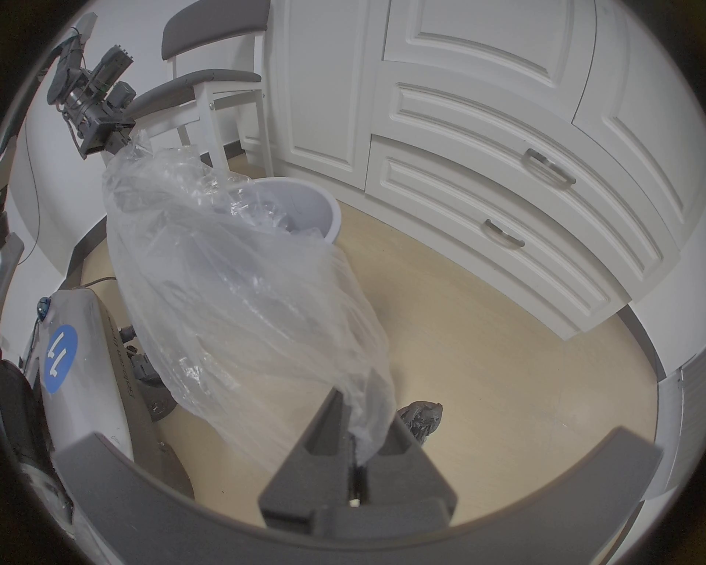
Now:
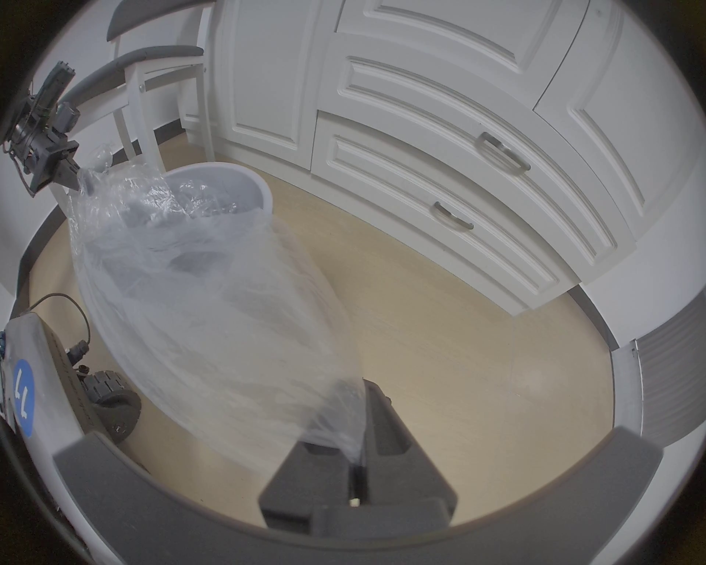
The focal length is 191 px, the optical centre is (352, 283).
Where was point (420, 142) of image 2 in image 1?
[469, 161]
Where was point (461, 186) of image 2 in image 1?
[511, 203]
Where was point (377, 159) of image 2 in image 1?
[428, 179]
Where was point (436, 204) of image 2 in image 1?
[487, 222]
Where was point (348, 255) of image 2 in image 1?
[400, 271]
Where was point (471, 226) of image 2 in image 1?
[522, 244]
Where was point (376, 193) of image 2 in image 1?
[428, 212]
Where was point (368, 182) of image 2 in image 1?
[420, 202]
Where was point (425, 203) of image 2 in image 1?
[477, 221]
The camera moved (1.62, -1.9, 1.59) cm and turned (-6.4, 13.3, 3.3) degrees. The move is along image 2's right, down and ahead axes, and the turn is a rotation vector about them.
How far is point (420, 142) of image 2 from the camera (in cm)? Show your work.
In image 1: (469, 161)
Lens distortion: too large to triangulate
Estimated depth: about 31.2 cm
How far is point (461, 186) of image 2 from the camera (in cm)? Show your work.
In image 1: (511, 203)
Lens distortion: too large to triangulate
Estimated depth: about 34.6 cm
